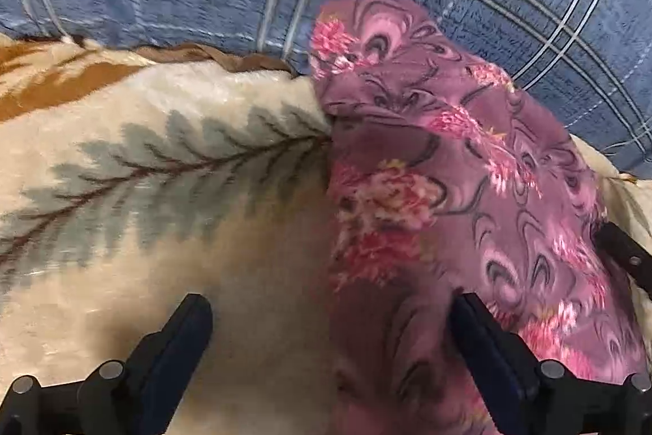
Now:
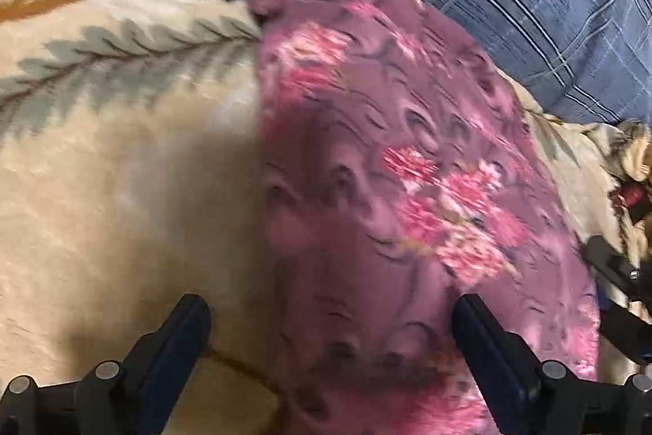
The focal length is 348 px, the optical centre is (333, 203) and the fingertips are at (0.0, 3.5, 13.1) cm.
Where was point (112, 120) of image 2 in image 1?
[166, 260]
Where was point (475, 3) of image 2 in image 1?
[565, 77]
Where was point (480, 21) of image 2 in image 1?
[568, 94]
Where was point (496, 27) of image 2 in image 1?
[584, 100]
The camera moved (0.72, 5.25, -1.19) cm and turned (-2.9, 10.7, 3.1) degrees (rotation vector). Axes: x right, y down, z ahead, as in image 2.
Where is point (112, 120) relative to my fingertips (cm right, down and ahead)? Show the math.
In image 1: (166, 260)
Lens distortion: too large to triangulate
Depth ≈ 11.7 cm
Right of the camera ≈ -8.9 cm
Down from the camera ≈ -3.4 cm
From the fingertips = (right, down, depth) − fingertips = (-8.9, -3.4, 11.7) − (0.0, 3.5, 13.1) = (-8.9, -6.9, -1.4) cm
Would the fingertips close on that exact spot? no
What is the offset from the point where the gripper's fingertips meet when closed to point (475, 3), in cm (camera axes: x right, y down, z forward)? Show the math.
In image 1: (565, 77)
Lens distortion: too large to triangulate
Depth ≈ 23.3 cm
Right of the camera ≈ 11.6 cm
Down from the camera ≈ -16.3 cm
From the fingertips = (right, down, depth) − fingertips = (11.6, -16.3, 23.3) − (0.0, 3.5, 13.1) = (11.6, -19.8, 10.2) cm
Would the fingertips close on that exact spot? no
